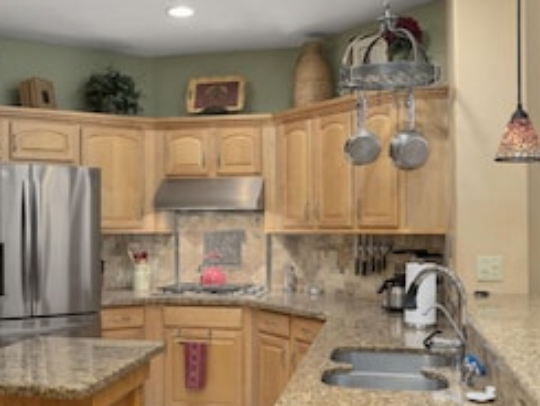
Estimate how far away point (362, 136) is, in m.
3.791
